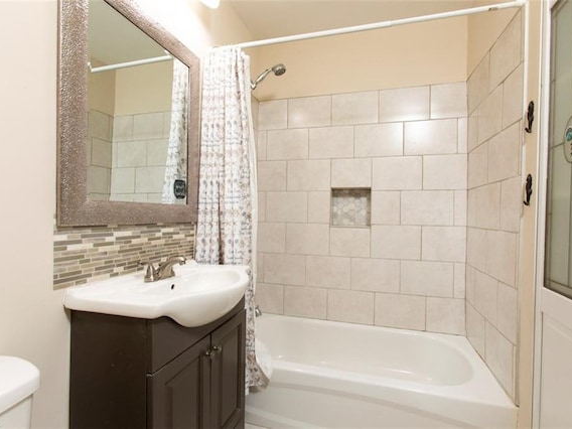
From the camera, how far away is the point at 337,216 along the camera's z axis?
235 centimetres

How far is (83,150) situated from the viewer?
1026 millimetres

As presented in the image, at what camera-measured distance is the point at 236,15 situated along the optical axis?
81.6 inches

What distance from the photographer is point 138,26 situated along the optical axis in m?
1.26

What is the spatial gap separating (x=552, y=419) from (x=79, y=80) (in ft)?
6.83

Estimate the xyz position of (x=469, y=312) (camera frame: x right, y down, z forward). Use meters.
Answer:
(1.20, 0.64, 1.94)

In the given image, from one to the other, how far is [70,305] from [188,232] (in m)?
0.70

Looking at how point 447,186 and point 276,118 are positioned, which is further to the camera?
point 276,118

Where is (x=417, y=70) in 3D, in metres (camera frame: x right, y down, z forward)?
(0.94, -1.03, 2.13)

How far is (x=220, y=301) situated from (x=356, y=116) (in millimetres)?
1785

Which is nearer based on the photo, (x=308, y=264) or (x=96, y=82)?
(x=96, y=82)

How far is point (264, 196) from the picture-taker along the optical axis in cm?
246

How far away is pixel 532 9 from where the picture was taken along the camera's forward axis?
1.26 m

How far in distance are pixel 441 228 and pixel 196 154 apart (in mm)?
1690

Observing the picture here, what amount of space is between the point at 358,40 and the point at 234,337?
2210 mm

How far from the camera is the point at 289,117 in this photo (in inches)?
94.8

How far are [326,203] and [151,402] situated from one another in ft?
5.63

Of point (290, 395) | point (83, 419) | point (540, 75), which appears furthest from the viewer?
point (290, 395)

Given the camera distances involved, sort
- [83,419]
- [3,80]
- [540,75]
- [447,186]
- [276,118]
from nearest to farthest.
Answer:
[3,80], [83,419], [540,75], [447,186], [276,118]

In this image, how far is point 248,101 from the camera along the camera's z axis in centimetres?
169

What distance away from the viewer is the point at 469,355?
1.77m

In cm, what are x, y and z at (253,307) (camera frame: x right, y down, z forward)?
(-18, 52, 165)

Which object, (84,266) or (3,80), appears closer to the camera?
(3,80)
